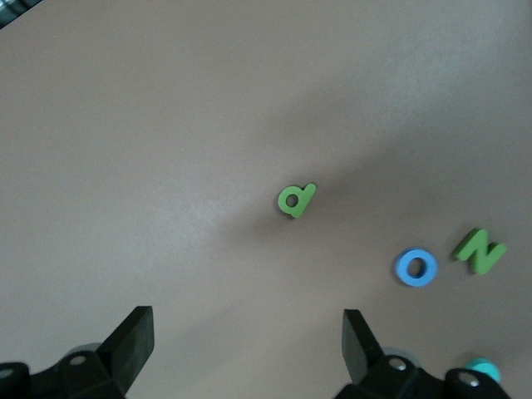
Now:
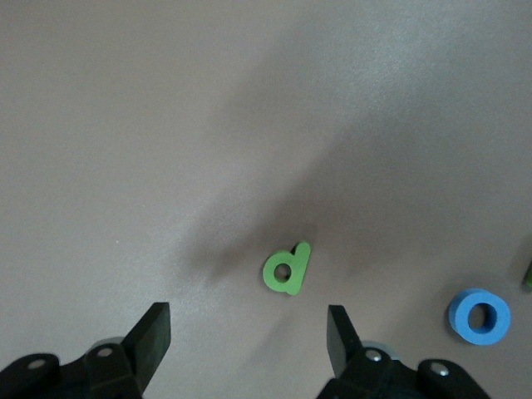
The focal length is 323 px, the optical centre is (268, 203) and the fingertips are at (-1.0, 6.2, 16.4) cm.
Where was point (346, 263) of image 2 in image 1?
[337, 205]
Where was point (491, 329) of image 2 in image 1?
[422, 276]
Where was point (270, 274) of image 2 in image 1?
[283, 199]
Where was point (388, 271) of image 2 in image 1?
[364, 220]
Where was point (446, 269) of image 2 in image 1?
[403, 231]
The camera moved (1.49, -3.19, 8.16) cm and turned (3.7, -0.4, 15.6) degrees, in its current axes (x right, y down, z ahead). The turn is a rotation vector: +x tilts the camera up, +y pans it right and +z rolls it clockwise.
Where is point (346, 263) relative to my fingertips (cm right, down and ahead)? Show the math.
In image 1: (337, 205)
Lens distortion: small
Corrected for the turn = (337, 205) rotated by (-3.7, 0.4, -15.6) degrees = (340, 207)
Parallax in y = 207 - 263 = -56 px
Pixels from centre = 207 - 203 = 4 px
Depth = (focal length × move down - pixels from centre × move ahead) / parallax = (323 × (-3.19) - 4 × 8.16) / (-56) = (-1030.37 - 32.64) / (-56) = -1063.01 / (-56) = 19.0 cm
Right of the camera = (x - centre x) × depth / focal length = (346 - 268) × 19.0 / 323 = 4.6 cm
Down from the camera = (y - centre y) × depth / focal length = (263 - 203) × 19.0 / 323 = 3.5 cm
From the fingertips = (right, down, depth) - fingertips = (4.6, 3.5, 19.0) - (-1.0, 6.2, 16.4) = (5.6, -2.7, 2.6) cm
Would closing now pinch that exact spot? no
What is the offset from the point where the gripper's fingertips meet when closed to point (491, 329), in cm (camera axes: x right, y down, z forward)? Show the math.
In image 1: (422, 276)
Lens distortion: small
Corrected for the turn = (422, 276) rotated by (-3.7, 0.4, -15.6) degrees = (444, 253)
Parallax in y = 253 - 329 = -76 px
Pixels from centre = 253 - 203 = 50 px
Depth = (focal length × move down - pixels from centre × move ahead) / parallax = (323 × (-3.19) - 50 × 8.16) / (-76) = (-1030.37 - 408) / (-76) = -1438.37 / (-76) = 18.9 cm
Right of the camera ≈ 13.2 cm
Down from the camera ≈ 7.5 cm
From the fingertips = (right, down, depth) - fingertips = (13.2, 7.5, 18.9) - (-1.0, 6.2, 16.4) = (14.2, 1.3, 2.5) cm
Would closing now pinch that exact spot? no
